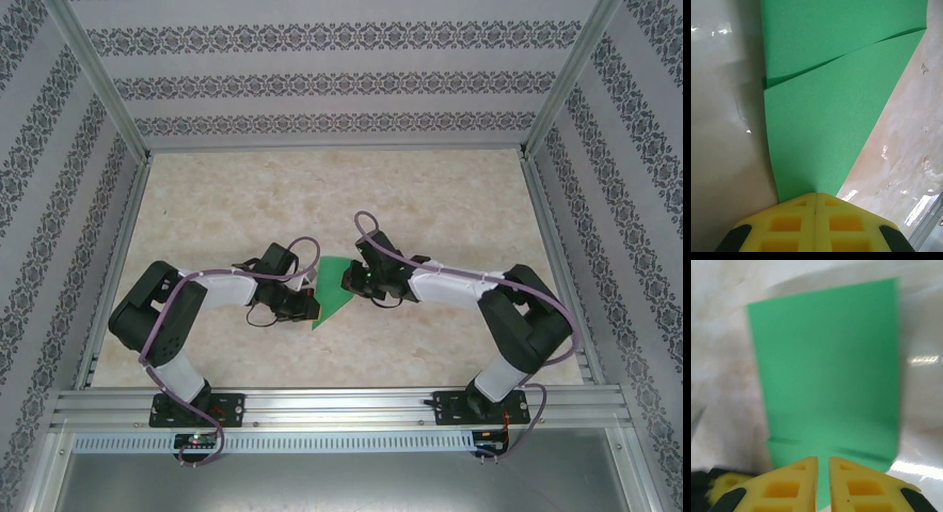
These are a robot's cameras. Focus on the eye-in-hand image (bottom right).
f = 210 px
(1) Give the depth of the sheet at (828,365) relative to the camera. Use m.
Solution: The camera is 0.124 meters from the sheet at (828,365).
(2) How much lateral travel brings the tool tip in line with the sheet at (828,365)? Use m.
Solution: Should be 0.003 meters right.
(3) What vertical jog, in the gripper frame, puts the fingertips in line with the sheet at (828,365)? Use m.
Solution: A correction of 0.031 meters up.
